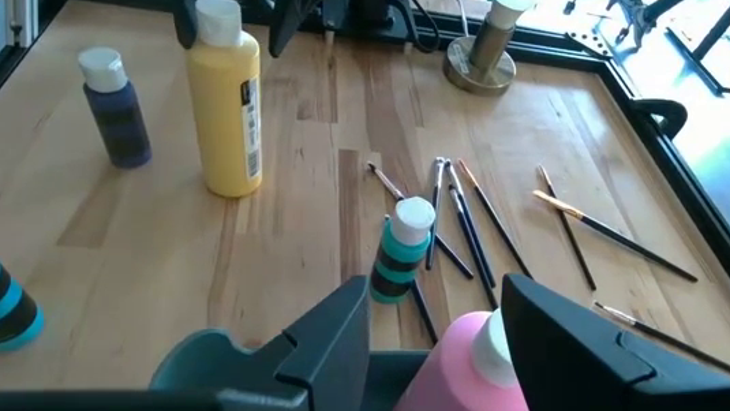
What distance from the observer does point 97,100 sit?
0.354 m

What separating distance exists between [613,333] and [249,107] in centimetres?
31.1

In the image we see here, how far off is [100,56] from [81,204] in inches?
4.65

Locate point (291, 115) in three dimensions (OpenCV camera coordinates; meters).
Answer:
(-0.077, -0.096, 0.484)

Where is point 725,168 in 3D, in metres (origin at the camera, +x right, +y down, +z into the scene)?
(1.792, -0.185, 2.044)

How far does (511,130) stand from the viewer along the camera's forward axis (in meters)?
0.529

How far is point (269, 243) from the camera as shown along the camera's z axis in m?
0.376

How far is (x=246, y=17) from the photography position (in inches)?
22.84

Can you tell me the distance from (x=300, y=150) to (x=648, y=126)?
46.1 cm

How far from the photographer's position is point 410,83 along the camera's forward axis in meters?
0.557

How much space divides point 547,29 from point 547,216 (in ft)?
1.268

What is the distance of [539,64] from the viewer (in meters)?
0.646

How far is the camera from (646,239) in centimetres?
44.4

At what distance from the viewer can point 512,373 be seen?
0.165 m

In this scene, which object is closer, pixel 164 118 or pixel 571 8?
pixel 164 118

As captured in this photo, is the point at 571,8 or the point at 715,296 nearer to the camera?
the point at 715,296

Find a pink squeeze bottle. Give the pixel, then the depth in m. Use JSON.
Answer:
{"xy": [455, 377], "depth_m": 0.180}

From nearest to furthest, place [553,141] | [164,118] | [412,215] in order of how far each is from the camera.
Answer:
[412,215]
[164,118]
[553,141]
